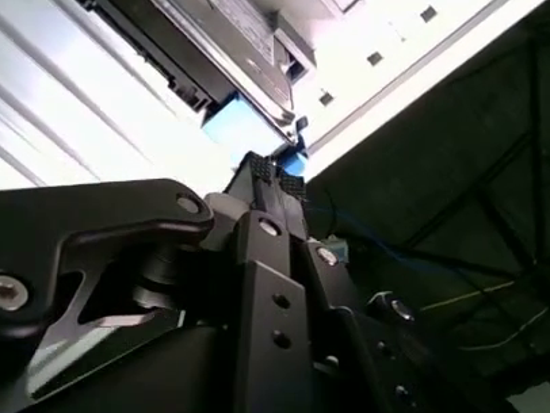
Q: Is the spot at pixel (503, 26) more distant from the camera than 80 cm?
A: no
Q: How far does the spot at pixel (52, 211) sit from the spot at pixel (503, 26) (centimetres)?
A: 33.3 cm
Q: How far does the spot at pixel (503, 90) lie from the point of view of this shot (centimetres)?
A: 122.8 cm
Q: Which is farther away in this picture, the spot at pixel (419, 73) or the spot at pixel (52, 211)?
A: the spot at pixel (419, 73)
